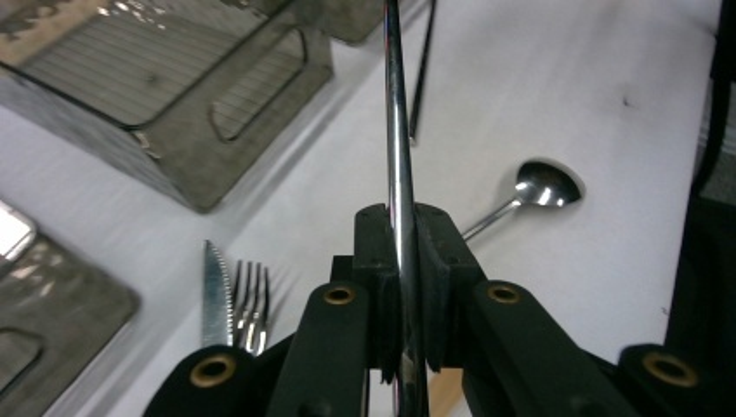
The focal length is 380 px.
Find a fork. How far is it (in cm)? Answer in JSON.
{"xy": [252, 299], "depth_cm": 20.1}
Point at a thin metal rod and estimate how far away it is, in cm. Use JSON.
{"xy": [412, 369], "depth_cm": 7.6}
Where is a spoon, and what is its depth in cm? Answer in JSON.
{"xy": [551, 186], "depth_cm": 21.6}
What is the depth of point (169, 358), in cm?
18.7
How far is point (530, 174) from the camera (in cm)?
22.1
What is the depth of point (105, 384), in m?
0.18
